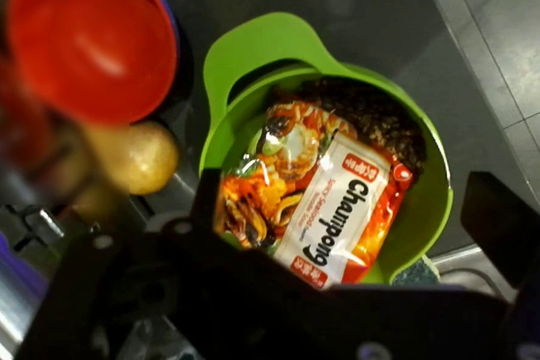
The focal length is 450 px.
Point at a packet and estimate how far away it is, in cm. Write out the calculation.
Position in the image: (315, 186)
Endpoints: (244, 155), (386, 233)
Size in the image = sqrt((386 - 244)^2 + (233 - 155)^2) = 162 px
Physical size: about 12.9 cm
Distance = focal length * physical size / size in the image = 450 * 12.9 / 162 = 35.8 cm
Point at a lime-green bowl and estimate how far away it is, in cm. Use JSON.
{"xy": [277, 38], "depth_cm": 30.1}
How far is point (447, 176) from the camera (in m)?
0.322
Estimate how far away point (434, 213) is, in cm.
34.9
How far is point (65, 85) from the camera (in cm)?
39.6
